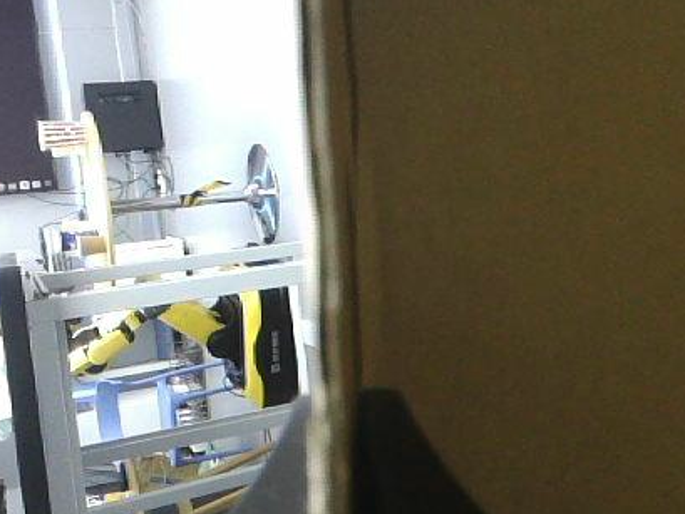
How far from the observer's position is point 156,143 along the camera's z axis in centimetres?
534.5

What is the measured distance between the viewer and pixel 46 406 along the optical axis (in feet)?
6.28

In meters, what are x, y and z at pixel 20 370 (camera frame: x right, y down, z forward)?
(-0.724, 0.256, 1.883)

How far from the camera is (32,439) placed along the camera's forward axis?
1.90 meters

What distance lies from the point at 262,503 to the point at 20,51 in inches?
221.91

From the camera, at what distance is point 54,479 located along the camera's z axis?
192.5 cm

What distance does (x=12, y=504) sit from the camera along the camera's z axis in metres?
2.98

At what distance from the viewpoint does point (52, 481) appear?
192.6cm

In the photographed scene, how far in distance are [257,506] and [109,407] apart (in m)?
5.02

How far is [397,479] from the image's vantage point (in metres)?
0.09

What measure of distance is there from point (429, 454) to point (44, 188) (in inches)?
222.25

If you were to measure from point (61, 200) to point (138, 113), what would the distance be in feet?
2.54

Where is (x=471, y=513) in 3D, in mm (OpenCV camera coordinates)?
(13, 26, 84)

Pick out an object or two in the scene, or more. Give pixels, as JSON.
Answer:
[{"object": "brown wall", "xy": [617, 211]}]

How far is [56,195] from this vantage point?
17.747ft
